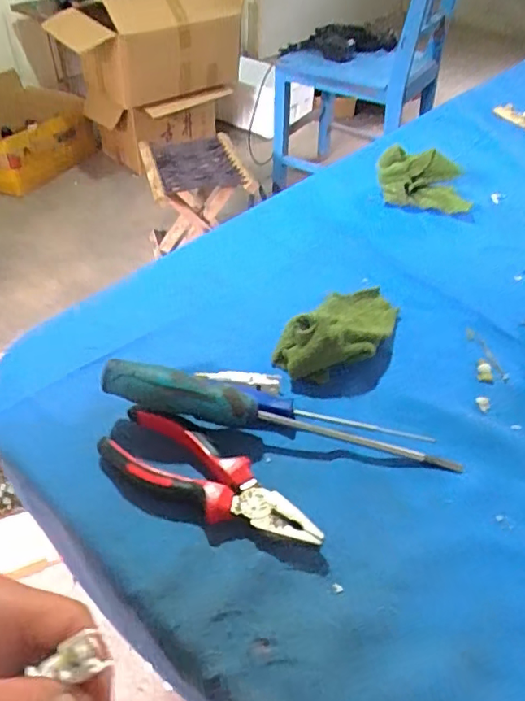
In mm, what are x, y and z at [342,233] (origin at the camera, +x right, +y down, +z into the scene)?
(86, -125, 582)

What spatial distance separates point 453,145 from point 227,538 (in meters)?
0.642

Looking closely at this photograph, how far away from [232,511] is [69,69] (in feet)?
8.138

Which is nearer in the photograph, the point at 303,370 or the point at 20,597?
the point at 20,597

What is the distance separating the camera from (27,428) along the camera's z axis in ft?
1.323

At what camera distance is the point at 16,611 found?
255 millimetres

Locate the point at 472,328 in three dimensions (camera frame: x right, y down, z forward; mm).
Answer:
(186, -19, 482)

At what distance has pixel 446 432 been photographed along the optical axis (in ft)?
1.301

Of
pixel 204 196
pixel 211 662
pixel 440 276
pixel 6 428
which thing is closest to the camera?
pixel 211 662

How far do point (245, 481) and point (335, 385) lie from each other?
12.1 cm

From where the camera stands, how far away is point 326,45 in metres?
1.685

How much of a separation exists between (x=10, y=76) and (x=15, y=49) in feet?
0.555

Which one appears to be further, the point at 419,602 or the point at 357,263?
the point at 357,263

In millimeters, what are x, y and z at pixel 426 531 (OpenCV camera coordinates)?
(103, 114, 342)

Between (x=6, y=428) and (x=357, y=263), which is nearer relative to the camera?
(x=6, y=428)

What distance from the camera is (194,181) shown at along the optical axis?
1486mm

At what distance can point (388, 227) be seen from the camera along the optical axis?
600 millimetres

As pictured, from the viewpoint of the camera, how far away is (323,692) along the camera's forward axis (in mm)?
274

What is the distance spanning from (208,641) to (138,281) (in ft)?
1.093

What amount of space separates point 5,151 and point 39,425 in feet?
5.780

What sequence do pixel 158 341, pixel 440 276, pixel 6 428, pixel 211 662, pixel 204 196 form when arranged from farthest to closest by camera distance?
pixel 204 196
pixel 440 276
pixel 158 341
pixel 6 428
pixel 211 662

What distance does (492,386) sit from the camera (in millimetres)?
430

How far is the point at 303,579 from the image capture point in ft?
1.047
